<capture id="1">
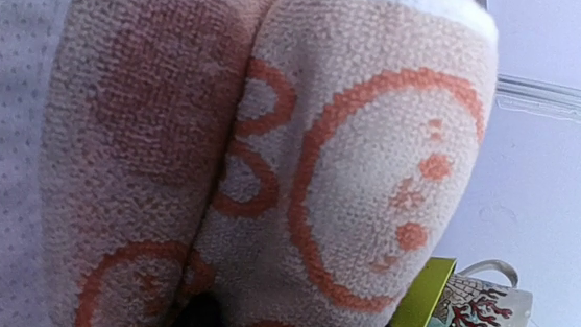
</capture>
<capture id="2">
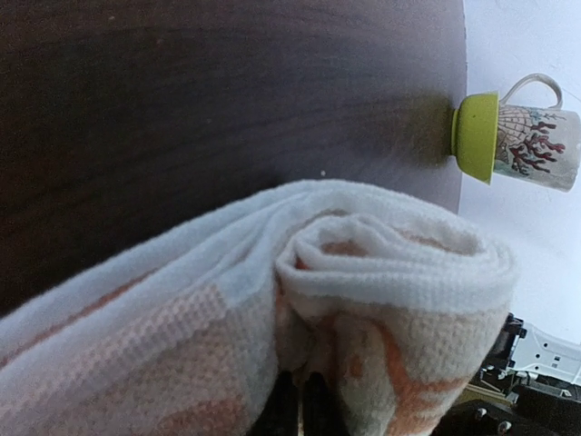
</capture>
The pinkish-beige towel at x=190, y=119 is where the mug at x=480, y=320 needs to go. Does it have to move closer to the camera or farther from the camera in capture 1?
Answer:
Closer
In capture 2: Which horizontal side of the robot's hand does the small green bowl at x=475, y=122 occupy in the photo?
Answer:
Right
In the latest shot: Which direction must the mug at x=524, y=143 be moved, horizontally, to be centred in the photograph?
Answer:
Left
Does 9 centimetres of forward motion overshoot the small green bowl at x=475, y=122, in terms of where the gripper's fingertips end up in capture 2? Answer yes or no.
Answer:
No
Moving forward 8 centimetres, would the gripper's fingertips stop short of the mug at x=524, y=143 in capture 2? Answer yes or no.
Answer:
Yes
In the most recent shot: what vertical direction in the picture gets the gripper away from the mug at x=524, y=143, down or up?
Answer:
Down
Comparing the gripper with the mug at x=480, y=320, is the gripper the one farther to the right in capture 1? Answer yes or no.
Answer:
No
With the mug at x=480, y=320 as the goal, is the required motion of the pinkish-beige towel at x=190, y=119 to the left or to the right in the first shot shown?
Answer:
Right
